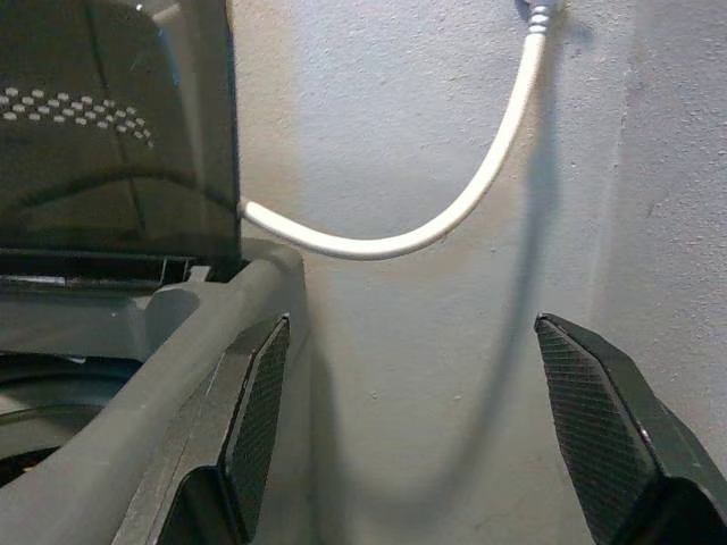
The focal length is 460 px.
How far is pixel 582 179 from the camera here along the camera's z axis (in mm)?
424

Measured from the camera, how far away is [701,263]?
11.69 inches

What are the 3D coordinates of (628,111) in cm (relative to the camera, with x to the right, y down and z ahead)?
(23.4, -13.8, 39.8)

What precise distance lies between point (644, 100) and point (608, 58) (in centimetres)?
5.4

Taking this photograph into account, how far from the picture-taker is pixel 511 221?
446mm

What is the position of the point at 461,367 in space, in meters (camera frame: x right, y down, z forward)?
(0.107, 0.110, 0.497)

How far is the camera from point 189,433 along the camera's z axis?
7.4cm

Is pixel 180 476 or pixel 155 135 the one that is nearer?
pixel 180 476

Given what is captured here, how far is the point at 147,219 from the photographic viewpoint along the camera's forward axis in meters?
0.38

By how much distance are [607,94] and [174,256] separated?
15.83 inches

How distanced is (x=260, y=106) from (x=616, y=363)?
43.6cm

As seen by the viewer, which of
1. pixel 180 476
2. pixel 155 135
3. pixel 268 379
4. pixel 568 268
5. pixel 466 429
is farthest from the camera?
pixel 466 429

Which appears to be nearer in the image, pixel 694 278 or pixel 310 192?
pixel 694 278

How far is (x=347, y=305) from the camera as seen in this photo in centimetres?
47.2

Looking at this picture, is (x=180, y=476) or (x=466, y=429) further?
(x=466, y=429)

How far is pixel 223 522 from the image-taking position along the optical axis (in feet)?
0.24

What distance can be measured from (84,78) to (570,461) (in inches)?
16.41

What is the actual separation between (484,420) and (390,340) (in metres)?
0.14

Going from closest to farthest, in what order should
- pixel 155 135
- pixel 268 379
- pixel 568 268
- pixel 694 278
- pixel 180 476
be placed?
pixel 180 476 → pixel 268 379 → pixel 694 278 → pixel 155 135 → pixel 568 268

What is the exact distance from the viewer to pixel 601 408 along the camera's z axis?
8.2cm

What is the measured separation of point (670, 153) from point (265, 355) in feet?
1.21

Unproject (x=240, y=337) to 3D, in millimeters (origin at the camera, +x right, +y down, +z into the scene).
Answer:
(-27, 15, 100)

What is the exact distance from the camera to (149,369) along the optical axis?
234 millimetres
